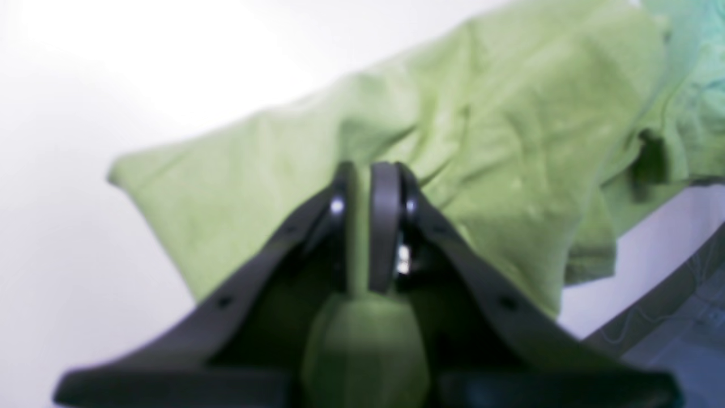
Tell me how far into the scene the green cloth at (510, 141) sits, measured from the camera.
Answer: 115 millimetres.
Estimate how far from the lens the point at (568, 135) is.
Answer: 106 millimetres.
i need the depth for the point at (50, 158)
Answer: 105 millimetres.
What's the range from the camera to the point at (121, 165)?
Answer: 102 millimetres.
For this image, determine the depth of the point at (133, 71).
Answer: 109 millimetres.
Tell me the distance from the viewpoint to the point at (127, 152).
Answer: 110 millimetres.
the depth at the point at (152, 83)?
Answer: 111 millimetres.
